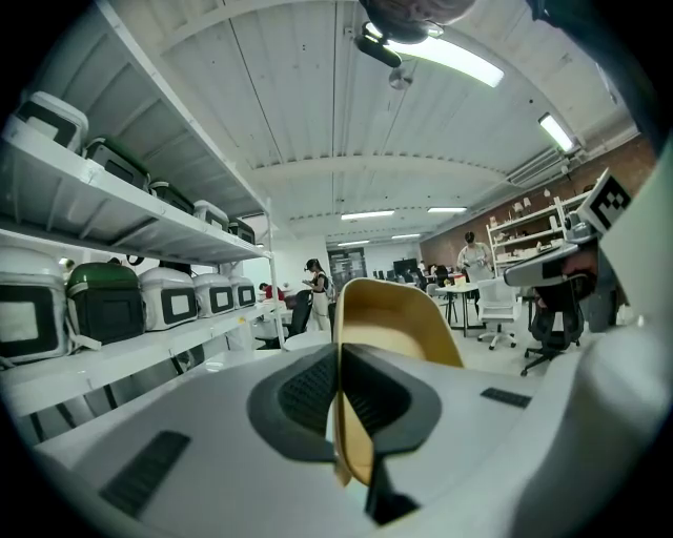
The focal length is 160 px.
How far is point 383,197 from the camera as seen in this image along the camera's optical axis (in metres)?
3.370

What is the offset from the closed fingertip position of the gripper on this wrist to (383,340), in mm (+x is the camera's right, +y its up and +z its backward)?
(40, -23, -42)

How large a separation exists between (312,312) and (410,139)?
128.63 inches

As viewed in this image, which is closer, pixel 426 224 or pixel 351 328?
pixel 351 328

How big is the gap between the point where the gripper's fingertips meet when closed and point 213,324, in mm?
705

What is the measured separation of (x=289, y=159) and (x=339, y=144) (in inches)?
28.29

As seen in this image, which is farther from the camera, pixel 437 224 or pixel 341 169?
pixel 437 224

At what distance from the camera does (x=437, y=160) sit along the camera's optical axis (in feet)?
6.780

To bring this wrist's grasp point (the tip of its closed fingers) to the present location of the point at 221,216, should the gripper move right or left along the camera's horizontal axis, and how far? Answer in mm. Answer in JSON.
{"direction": "left", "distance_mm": 731}

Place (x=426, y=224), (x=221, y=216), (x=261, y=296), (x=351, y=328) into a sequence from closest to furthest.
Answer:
(x=351, y=328)
(x=221, y=216)
(x=261, y=296)
(x=426, y=224)

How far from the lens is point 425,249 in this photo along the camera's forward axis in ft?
18.022

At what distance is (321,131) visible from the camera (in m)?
1.547

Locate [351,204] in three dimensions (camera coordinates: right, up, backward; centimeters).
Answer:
(35.8, 150.1, -360.8)

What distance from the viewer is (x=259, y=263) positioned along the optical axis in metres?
4.873

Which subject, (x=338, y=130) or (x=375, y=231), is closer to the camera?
(x=338, y=130)

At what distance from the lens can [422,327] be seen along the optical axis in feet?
0.513

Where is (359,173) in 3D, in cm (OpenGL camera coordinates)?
(38.2, 159.7, -245.8)

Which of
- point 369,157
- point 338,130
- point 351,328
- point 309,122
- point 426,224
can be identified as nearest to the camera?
point 351,328

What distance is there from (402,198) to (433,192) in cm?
78.0

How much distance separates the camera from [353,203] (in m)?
3.557

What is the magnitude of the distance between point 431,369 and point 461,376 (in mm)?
16

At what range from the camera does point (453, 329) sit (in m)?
2.234

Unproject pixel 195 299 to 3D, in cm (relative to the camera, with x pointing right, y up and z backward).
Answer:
(-70.4, -16.3, -62.5)

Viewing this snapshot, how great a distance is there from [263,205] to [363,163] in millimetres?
1635

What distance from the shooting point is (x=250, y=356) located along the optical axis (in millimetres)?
1099

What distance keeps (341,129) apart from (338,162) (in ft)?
1.642

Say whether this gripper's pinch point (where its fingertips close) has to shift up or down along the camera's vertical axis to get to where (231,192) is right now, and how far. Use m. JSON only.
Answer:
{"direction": "up", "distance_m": 0.583}
